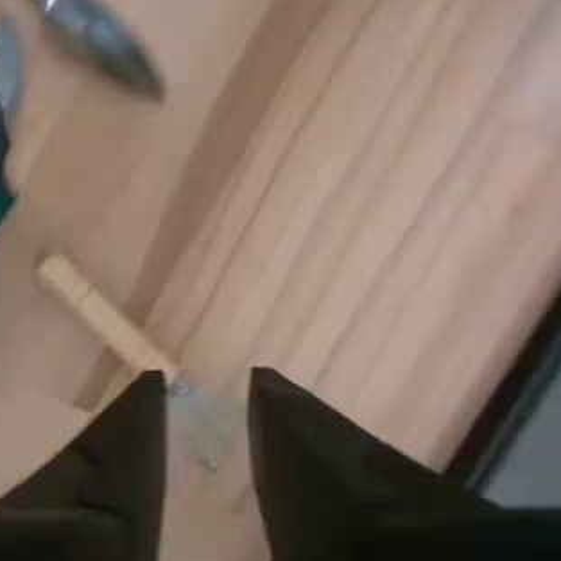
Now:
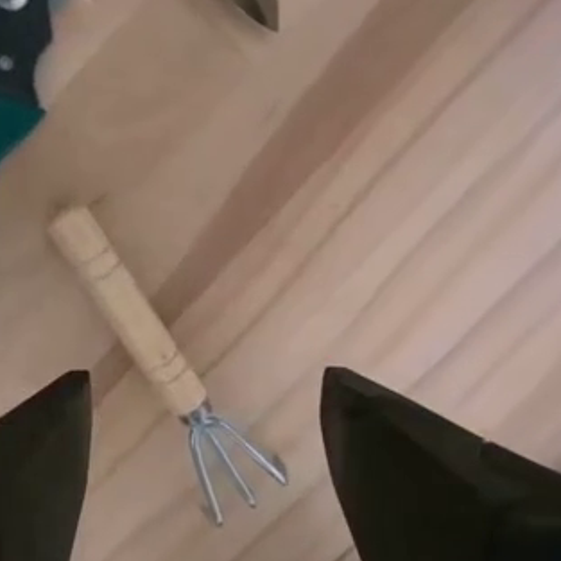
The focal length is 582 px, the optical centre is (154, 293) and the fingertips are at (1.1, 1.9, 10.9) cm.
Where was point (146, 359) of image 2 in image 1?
[128, 354]
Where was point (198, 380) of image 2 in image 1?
[168, 361]
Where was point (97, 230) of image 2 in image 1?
[72, 267]
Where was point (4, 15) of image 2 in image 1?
out of view
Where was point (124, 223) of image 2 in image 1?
[91, 259]
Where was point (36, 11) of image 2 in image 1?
out of view
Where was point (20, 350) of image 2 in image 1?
[31, 367]
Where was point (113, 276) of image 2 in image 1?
[90, 299]
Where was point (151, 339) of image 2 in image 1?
[128, 339]
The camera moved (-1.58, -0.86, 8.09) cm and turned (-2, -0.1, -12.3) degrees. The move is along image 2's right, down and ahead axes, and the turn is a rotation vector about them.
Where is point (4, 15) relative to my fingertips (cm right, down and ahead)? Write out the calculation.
Match in image 1: out of view, so can't triangulate
Depth by eye ≈ 18.3 cm
Right of the camera = (x - centre x) · depth / focal length = (4 - 154) · 18.3 / 582 = -4.7 cm
Down from the camera = (y - centre y) · depth / focal length = (15 - 293) · 18.3 / 582 = -8.7 cm
Offset = (right, down, depth) - fingertips = (-4.7, -8.7, 18.3) - (1.1, 1.9, 10.9) = (-5.8, -10.6, 7.4) cm
Between the fingers? no
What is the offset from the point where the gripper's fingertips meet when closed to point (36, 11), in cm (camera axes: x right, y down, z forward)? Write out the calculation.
Match in image 1: out of view, so can't triangulate
Depth by eye ≈ 18.7 cm
Right of the camera = (x - centre x) · depth / focal length = (36 - 154) · 18.7 / 582 = -3.8 cm
Down from the camera = (y - centre y) · depth / focal length = (11 - 293) · 18.7 / 582 = -9.1 cm
Offset = (right, down, depth) - fingertips = (-3.8, -9.1, 18.7) - (1.1, 1.9, 10.9) = (-4.9, -11.0, 7.8) cm
Between the fingers? no
